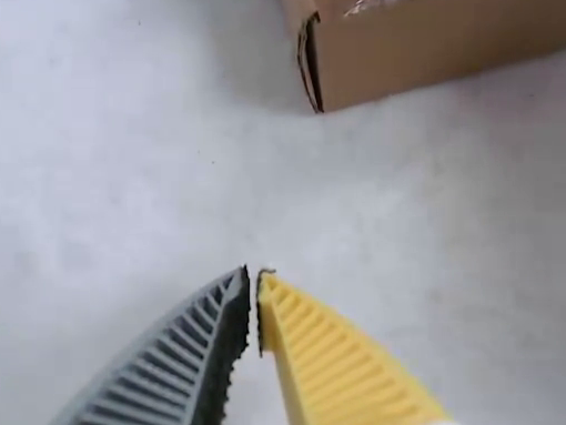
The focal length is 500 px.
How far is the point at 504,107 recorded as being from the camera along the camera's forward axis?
0.586ft

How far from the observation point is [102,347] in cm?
16.7

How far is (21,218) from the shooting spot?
189 millimetres

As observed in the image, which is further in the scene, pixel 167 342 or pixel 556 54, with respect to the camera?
pixel 556 54

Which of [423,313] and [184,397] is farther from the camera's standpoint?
[423,313]

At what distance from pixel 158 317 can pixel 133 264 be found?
2.1 cm

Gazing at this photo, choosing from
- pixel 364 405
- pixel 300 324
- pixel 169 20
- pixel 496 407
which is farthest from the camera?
pixel 169 20

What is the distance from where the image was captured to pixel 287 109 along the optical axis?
0.191 metres

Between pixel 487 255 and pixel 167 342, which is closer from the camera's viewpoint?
pixel 167 342

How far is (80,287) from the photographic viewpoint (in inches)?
6.90

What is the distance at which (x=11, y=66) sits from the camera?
218 millimetres

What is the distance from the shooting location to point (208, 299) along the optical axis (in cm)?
11.3

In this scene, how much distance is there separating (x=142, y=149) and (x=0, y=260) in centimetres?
6.4

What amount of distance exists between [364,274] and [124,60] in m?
0.134

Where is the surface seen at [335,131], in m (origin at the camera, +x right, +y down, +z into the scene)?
(0.020, -0.030, 0.184)

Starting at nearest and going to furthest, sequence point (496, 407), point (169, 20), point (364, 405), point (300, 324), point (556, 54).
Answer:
1. point (364, 405)
2. point (300, 324)
3. point (496, 407)
4. point (556, 54)
5. point (169, 20)

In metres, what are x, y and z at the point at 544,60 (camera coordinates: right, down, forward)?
(0.096, -0.056, 0.183)

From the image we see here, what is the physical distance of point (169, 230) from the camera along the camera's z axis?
179mm

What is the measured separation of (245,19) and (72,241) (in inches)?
4.46

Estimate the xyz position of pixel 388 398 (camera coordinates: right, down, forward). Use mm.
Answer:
(18, 32, 88)

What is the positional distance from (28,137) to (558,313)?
0.661ft

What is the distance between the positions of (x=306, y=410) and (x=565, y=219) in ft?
0.388

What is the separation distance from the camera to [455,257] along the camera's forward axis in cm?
16.2
